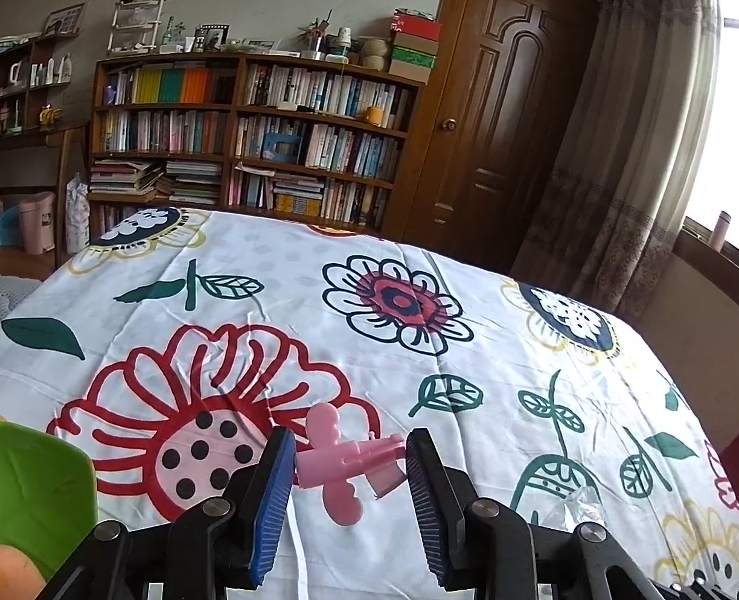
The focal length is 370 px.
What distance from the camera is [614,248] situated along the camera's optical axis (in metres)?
1.345

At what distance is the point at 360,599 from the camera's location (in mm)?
130

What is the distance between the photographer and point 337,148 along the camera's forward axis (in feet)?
5.381

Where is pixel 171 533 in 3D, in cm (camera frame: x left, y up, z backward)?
(4.0, -4.6, -5.6)

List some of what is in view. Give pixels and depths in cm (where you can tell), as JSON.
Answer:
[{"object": "wooden door", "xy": [499, 112], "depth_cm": 172.2}, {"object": "bookshelf", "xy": [251, 136], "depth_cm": 157.5}, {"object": "flowered cloth", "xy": [408, 293], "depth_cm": 38.1}, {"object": "curtained window", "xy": [649, 142]}]

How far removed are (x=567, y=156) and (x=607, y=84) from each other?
0.471 metres

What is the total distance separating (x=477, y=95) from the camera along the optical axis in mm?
1666

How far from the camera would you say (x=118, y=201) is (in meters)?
1.543

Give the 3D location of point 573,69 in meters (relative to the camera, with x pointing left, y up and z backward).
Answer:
(-1.149, 1.326, -1.564)

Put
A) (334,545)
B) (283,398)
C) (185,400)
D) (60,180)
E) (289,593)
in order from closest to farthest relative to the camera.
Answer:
(289,593) → (334,545) → (185,400) → (283,398) → (60,180)

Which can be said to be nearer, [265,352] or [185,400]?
[185,400]

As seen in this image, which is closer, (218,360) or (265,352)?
(218,360)

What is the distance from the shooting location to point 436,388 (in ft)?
0.880

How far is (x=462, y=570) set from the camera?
57 millimetres

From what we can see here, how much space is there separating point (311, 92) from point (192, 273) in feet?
4.953

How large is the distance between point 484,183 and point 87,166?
2.144 meters

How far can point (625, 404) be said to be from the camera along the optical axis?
31.7 cm

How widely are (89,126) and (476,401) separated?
212.3cm
